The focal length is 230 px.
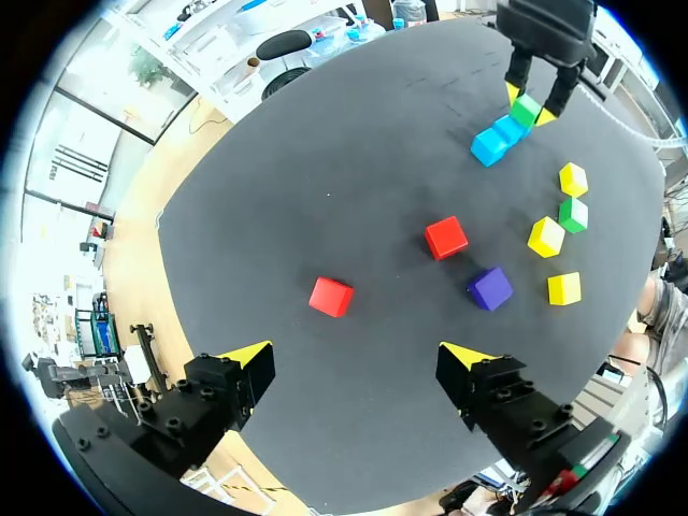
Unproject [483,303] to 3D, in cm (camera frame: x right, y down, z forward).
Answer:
(11.9, 3.8, 18.3)

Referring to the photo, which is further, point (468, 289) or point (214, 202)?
point (214, 202)

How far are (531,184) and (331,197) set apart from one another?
0.248 metres

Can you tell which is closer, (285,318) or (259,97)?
(285,318)

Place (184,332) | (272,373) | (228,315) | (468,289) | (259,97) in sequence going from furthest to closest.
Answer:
1. (259,97)
2. (184,332)
3. (228,315)
4. (468,289)
5. (272,373)

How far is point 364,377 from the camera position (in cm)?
22.0

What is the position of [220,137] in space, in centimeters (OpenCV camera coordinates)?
(-108.6, -102.2, 139.3)

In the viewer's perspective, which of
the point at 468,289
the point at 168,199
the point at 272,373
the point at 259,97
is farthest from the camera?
the point at 168,199

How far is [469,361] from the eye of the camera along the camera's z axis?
79mm

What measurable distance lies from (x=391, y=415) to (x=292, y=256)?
0.704 ft

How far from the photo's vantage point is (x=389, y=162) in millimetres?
244

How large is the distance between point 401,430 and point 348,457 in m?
0.083

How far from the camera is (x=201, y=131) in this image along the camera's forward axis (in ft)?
4.949

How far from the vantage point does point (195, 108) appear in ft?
5.561

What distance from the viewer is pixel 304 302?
0.246 meters

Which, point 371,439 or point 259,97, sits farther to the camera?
point 259,97

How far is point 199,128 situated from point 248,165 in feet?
7.184

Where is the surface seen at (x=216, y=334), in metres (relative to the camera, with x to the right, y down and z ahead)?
(-0.200, 0.104, 0.272)

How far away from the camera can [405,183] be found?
0.776 feet

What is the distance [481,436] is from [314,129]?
455mm

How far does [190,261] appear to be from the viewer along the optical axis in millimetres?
302

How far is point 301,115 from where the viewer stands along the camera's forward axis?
287mm

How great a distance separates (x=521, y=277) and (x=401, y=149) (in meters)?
0.201
